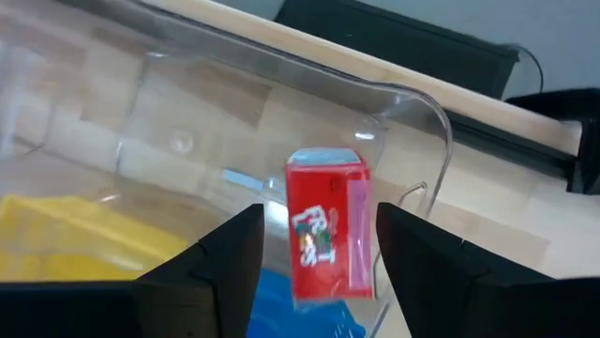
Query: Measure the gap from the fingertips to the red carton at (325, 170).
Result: Distance from the fingertips to the red carton at (325, 170): 40 millimeters.
